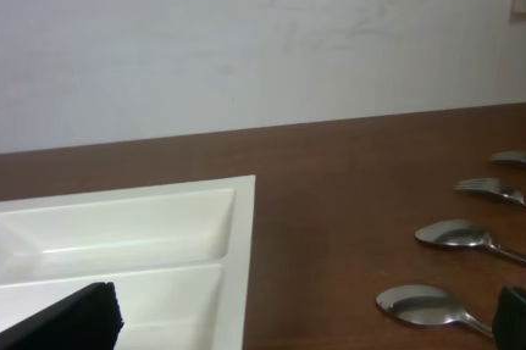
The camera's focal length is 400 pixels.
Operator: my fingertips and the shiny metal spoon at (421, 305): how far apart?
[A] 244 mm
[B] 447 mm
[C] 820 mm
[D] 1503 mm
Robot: A
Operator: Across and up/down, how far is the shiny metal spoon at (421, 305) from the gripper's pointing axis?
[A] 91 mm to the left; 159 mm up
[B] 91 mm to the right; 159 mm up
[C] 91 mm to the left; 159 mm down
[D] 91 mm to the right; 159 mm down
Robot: D
